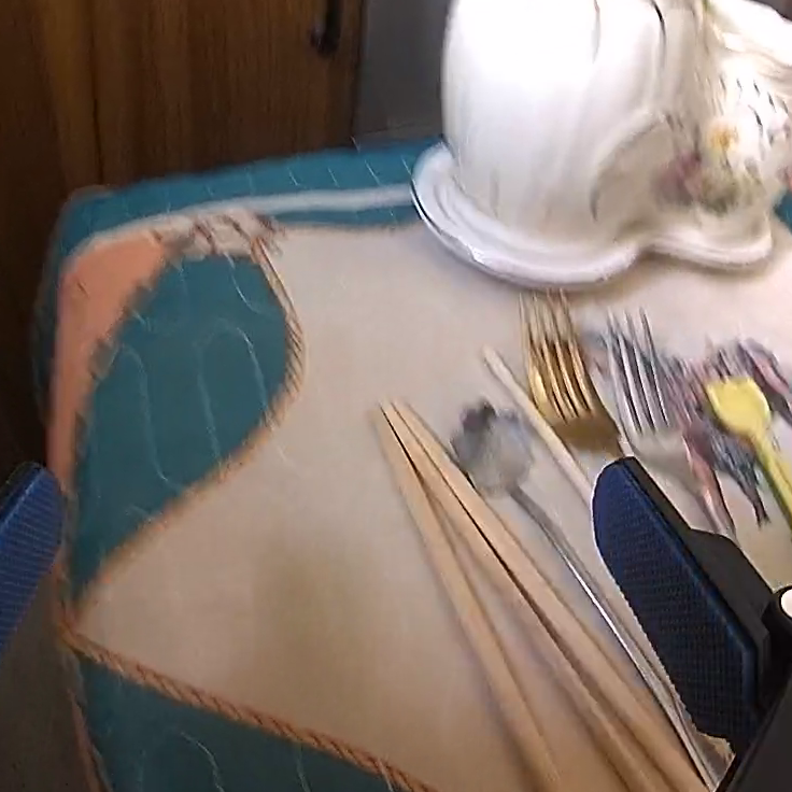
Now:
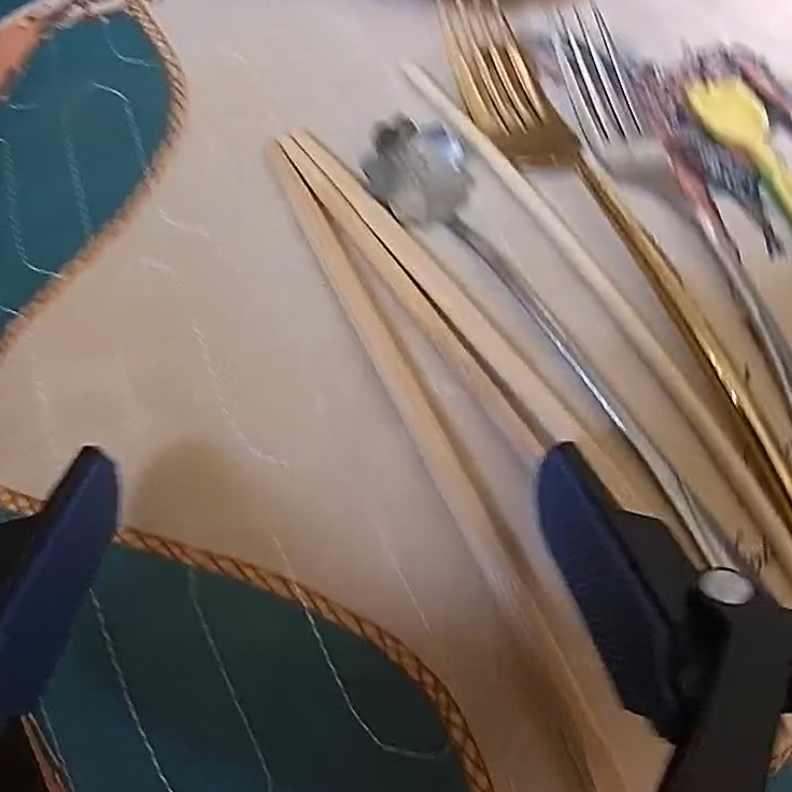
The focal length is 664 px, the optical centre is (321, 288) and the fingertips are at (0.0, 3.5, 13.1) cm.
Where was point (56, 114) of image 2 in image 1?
[188, 345]
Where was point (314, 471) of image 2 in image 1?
[398, 678]
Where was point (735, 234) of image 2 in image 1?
[731, 507]
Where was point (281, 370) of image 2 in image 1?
[377, 598]
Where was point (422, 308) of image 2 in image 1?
[490, 560]
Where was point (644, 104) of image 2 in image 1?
[671, 397]
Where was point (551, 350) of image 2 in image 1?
[585, 599]
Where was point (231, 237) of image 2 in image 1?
[340, 484]
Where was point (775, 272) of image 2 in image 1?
[760, 537]
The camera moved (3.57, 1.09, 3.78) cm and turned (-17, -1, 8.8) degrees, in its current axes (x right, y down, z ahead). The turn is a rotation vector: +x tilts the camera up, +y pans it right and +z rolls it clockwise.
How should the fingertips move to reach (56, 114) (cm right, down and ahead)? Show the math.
In image 1: (188, 345)
Lens distortion: too large to triangulate
Depth by eye ≈ 18.4 cm
Right of the camera ≈ -8.0 cm
Down from the camera ≈ -5.2 cm
Offset = (right, down, depth) - fingertips = (-8.0, -5.2, 18.4) - (0.0, 3.5, 13.1) = (-8.0, -8.7, 5.3) cm
If I closed now, would that point be between the fingertips? no
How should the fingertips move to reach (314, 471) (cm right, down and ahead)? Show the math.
In image 1: (398, 678)
Lens distortion: too large to triangulate
Depth by eye ≈ 13.0 cm
Right of the camera = (x - centre x) · depth / focal length = (314 - 321) · 13.0 / 664 = -0.1 cm
Down from the camera = (y - centre y) · depth / focal length = (471 - 288) · 13.0 / 664 = 3.6 cm
Offset = (right, down, depth) - fingertips = (-0.1, 3.6, 13.0) - (0.0, 3.5, 13.1) = (-0.1, 0.1, -0.1) cm
If I closed now, would that point be between the fingertips? yes
